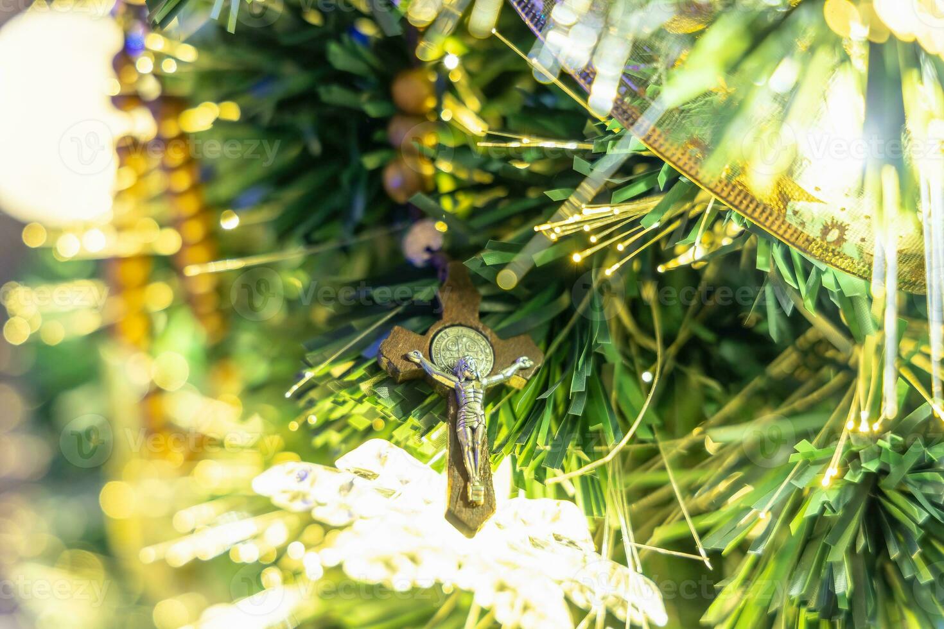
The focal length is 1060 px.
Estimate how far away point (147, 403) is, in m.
0.21
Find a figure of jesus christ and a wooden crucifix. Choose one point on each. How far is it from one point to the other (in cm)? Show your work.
Figure of jesus christ: pixel (469, 408), depth ≈ 16.7 cm
Wooden crucifix: pixel (463, 387), depth ≈ 17.0 cm
Gap in the image plane ≈ 0.3 cm
Depth gap = 17.0 - 16.7 = 0.3 cm
Total distance = √(gap in the image plane² + depth gap²) = √(0.3² + 0.3²) = 0.4 cm
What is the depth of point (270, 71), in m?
0.19
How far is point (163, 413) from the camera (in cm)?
20.8
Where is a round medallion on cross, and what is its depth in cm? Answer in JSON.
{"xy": [461, 348], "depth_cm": 17.6}
